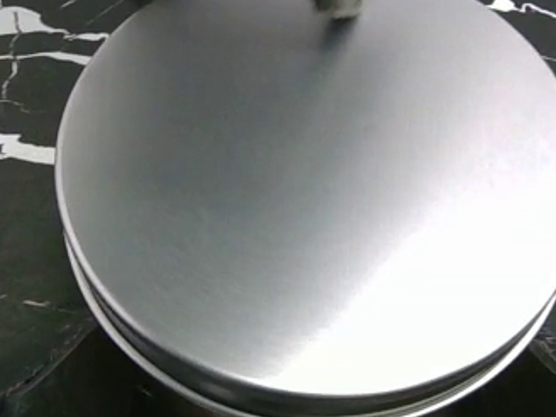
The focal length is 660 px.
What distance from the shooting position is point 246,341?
3.35 inches

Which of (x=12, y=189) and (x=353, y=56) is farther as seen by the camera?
(x=12, y=189)

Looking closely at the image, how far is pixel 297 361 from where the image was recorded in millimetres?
84

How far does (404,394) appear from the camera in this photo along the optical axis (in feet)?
0.271

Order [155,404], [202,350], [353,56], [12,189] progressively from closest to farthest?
[202,350] < [353,56] < [155,404] < [12,189]

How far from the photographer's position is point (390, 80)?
0.105 meters

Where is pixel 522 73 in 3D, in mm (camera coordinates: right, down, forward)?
(40, -22, 106)

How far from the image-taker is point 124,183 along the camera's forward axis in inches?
3.82

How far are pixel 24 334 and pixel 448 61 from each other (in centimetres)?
11.5

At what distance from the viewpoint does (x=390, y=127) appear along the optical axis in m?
0.101

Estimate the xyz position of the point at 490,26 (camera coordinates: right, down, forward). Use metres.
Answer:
(0.036, -0.031, 0.112)

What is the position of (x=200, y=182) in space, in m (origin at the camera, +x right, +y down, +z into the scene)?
(-0.011, -0.004, 0.097)

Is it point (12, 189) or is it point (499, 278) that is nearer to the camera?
point (499, 278)

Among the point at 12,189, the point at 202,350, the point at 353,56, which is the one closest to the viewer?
the point at 202,350

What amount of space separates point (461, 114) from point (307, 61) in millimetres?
26

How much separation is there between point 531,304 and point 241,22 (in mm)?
65

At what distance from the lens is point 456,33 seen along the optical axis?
0.111 m

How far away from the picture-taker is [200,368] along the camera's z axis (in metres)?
0.084

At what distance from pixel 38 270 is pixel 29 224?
14mm

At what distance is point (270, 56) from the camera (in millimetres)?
108

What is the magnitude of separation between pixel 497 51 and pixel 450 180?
2.8cm

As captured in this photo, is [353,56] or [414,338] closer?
[414,338]
